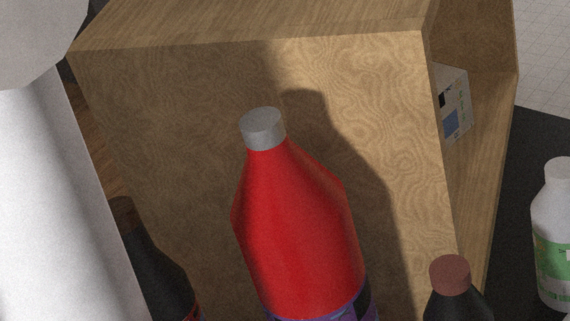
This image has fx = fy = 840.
> Q: distance between the spot at (x=467, y=190) and the bottle near (x=154, y=268), in cm? Leave out the unit.
37.6
> How far away does the bottle near (x=154, y=268) sit from the point where this was shot, in cm? Leave out the unit.
69.8
> If you measured straight from the spot at (x=104, y=180) to the spot at (x=530, y=179) with a ruler, what would you get, in cm? Leave out the unit.
199.2
> How far are the spot at (x=253, y=255) and the spot at (x=525, y=194) from each other, in cm? Leave out the unit.
41.3
